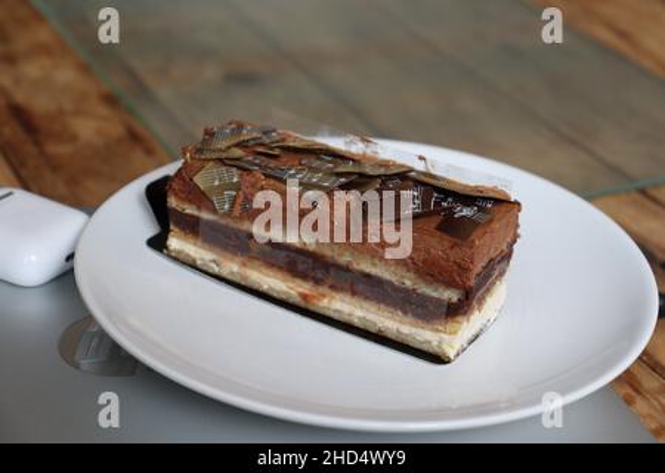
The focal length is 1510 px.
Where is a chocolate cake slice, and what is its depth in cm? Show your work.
Position in the image: (352, 263)
Endpoints: (169, 184), (503, 281)
Size in the image = √((503 − 169)² + (281 − 184)²) = 348 px
True size ≈ 11.2 cm
Distance = focal length × true size / size in the image = 1510 × 11.2 / 348 = 48.6 cm
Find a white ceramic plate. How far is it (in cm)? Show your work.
Position in the image: (364, 377)
Endpoints: (98, 320), (652, 320)
Size in the image = 652 − 98 = 554 px
True size ≈ 17.2 cm
Distance = focal length × true size / size in the image = 1510 × 17.2 / 554 = 46.9 cm
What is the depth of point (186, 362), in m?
0.45
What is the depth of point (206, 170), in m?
0.50
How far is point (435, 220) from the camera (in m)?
0.47
